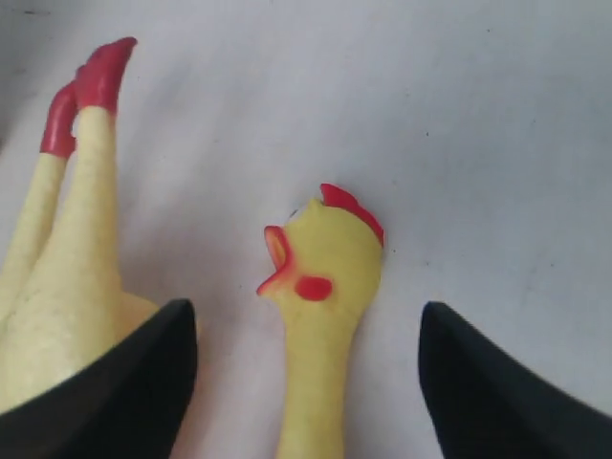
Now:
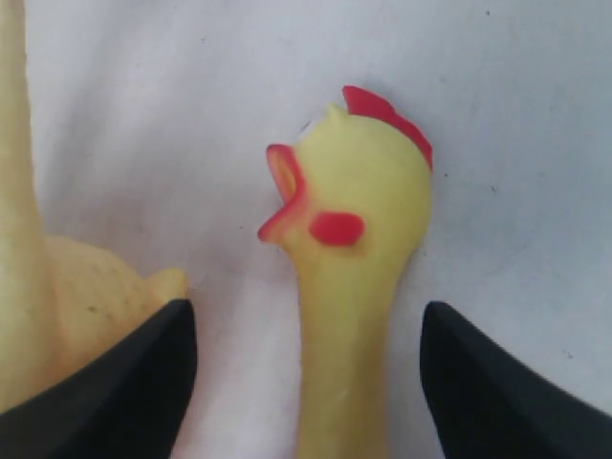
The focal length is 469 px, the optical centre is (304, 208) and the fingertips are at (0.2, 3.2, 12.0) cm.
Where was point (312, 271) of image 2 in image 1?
[295, 319]
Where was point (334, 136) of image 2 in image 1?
[314, 220]
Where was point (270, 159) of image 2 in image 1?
[266, 236]
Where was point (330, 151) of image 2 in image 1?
[310, 232]
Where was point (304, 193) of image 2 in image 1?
[292, 261]
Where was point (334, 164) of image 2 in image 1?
[313, 242]
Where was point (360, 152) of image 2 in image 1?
[331, 233]
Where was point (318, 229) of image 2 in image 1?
[301, 288]
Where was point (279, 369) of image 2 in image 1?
[265, 399]
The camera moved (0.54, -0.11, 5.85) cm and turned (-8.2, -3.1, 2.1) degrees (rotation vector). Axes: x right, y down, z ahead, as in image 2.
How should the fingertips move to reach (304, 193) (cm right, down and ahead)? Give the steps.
Match in image 1: (292, 261)
Lens distortion: small
With the camera's turn undone = (292, 261) rotated by (8.2, 3.1, -2.1) degrees = (318, 194)
Disparity in x = 318 - 304 = 14 px
Pixels from centre = 318 - 304 = 14 px
Depth = (focal length × move right - pixels from centre × move ahead) / disparity = (469 × 0.54 - 14 × 5.85) / 14 = (253.26 - 81.9) / 14 = 171.36 / 14 = 12.2 cm
Right of the camera = (x - centre x) × depth / focal length = (304 - 304) × 12.2 / 469 = 0.0 cm
Down from the camera = (y - centre y) × depth / focal length = (193 - 208) × 12.2 / 469 = -0.4 cm
Offset = (right, down, depth) - fingertips = (0.0, -0.4, 12.2) - (0.2, 3.2, 12.0) = (-0.2, -3.6, 0.2) cm
Between the fingers? no
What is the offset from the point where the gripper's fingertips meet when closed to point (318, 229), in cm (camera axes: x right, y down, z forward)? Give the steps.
Match in image 1: (301, 288)
Lens distortion: small
With the camera's turn undone = (301, 288) rotated by (8.2, 3.1, -2.1) degrees = (328, 220)
Disparity in x = 328 - 318 = 10 px
Pixels from centre = 328 - 304 = 24 px
Depth = (focal length × move right - pixels from centre × move ahead) / disparity = (469 × 0.54 - 24 × 5.85) / 10 = (253.26 - 140.4) / 10 = 112.86 / 10 = 11.3 cm
Right of the camera = (x - centre x) × depth / focal length = (318 - 304) × 11.3 / 469 = 0.3 cm
Down from the camera = (y - centre y) × depth / focal length = (229 - 208) × 11.3 / 469 = 0.5 cm
Offset = (right, down, depth) - fingertips = (0.3, 0.5, 11.3) - (0.2, 3.2, 12.0) = (0.1, -2.7, -0.7) cm
Between the fingers? no
